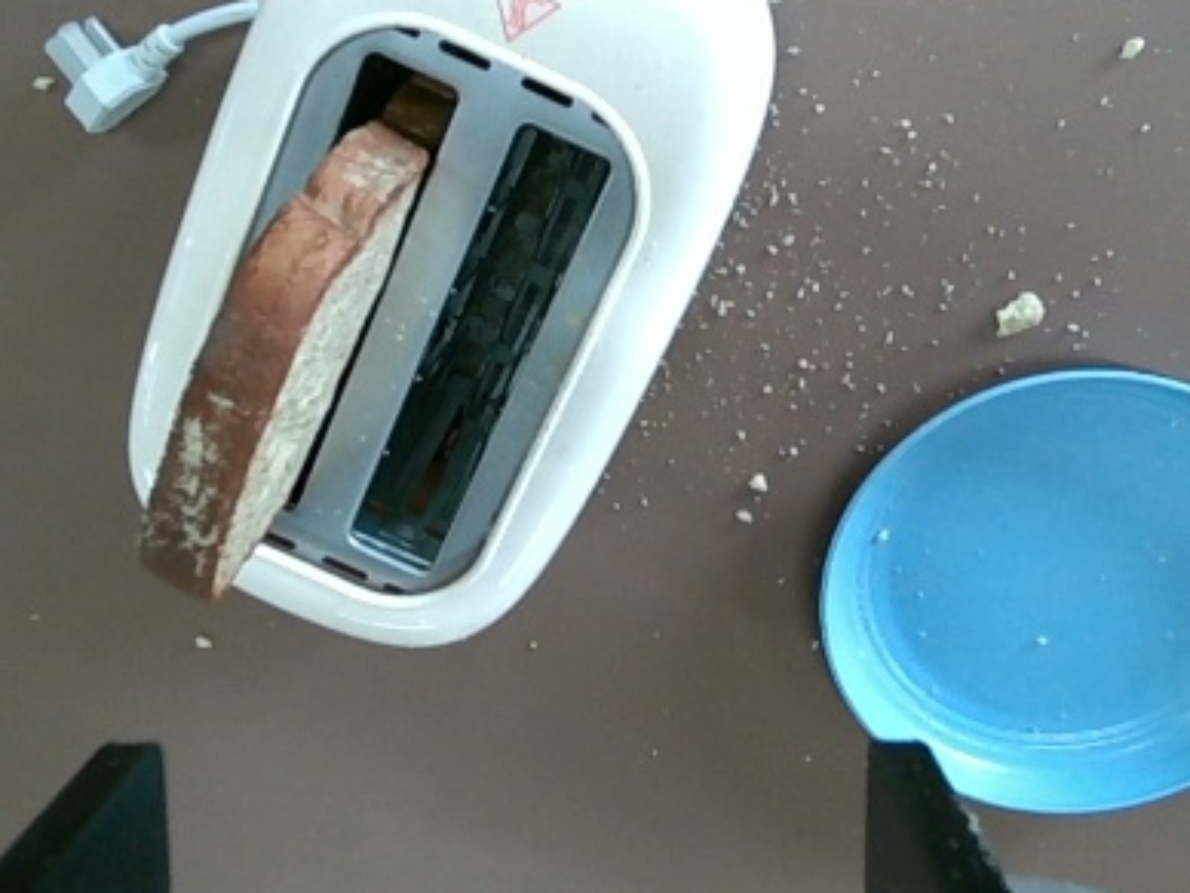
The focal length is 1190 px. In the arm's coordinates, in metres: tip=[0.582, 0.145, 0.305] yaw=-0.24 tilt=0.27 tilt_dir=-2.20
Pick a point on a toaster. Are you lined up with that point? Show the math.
Toaster: at (522, 148)
Going straight down, the gripper lands at: (616, 364)
Error right in the image ≈ -0.024 m
Error up in the image ≈ 0.054 m
Image right, in the arm's axes = (cos(yaw), sin(yaw)) = (cos(-0.24), sin(-0.24)) = (0.971, -0.238)
Image up, in the arm's axes = (-sin(yaw), cos(yaw)) = (0.238, 0.971)
Move = error right * image right + error up * image up = -0.024 * (0.971, -0.238) + 0.054 * (0.238, 0.971) = (-0.010, 0.058) m
Goal = tip + move = (0.582, 0.145) + (-0.010, 0.058) = (0.572, 0.203) m
Length of the move = sqrt((-0.010)^2 + 0.058^2) = 0.059 m
Lined up (within 0.02 m)? 0.059 >= 0.02, so no
